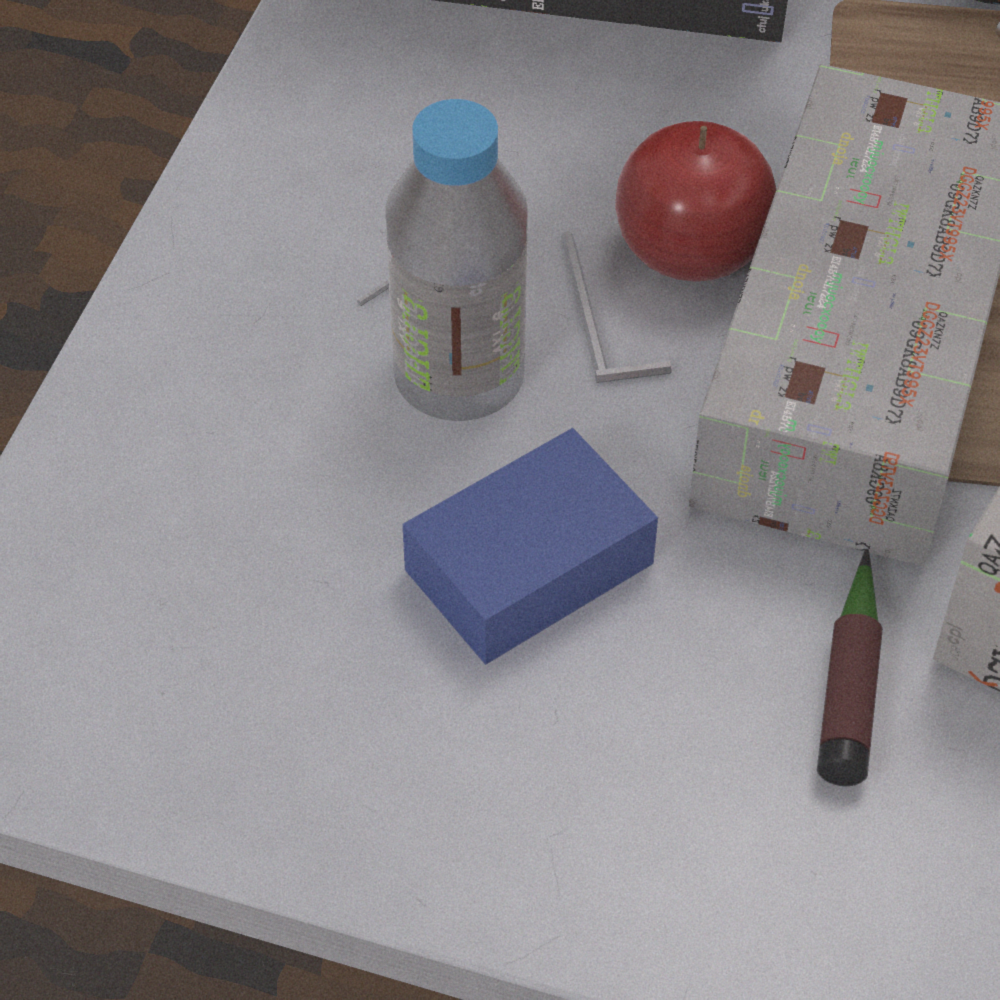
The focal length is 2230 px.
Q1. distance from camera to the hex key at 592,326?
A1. ~890 mm

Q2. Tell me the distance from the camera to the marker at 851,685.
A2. ~774 mm

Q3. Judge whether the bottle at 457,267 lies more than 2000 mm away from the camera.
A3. no

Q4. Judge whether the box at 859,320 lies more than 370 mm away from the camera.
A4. yes

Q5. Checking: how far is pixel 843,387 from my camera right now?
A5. ~801 mm

